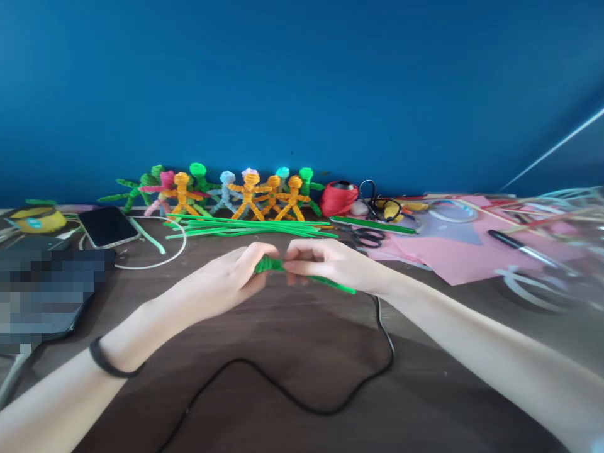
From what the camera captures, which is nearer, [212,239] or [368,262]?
[368,262]

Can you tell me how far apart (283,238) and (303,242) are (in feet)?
0.512

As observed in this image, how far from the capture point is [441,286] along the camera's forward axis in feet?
1.172

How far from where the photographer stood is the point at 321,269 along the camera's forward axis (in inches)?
8.16

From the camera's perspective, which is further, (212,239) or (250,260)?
(212,239)

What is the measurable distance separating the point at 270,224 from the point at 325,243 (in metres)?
0.188

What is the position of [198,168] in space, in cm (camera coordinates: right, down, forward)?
(-18.7, -14.1, 33.7)

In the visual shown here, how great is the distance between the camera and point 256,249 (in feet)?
0.618

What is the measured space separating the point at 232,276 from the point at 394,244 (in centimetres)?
33.5

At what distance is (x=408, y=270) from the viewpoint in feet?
1.221

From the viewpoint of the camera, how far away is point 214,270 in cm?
17.6

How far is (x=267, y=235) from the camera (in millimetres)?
379

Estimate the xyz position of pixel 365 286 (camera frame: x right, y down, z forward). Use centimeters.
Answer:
(5.8, 7.6, 20.5)

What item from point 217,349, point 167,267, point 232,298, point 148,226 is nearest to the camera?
point 232,298

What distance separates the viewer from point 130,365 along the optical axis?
12.9 centimetres

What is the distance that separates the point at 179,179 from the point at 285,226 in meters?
0.226

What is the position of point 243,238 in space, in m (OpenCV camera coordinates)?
(-0.111, 0.032, 0.365)

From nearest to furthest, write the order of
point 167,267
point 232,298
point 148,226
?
point 232,298
point 167,267
point 148,226

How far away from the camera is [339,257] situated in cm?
21.7

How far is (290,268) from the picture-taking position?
21.7 cm

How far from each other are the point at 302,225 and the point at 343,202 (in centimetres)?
10.3

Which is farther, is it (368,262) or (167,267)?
(167,267)

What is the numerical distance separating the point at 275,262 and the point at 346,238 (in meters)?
0.223
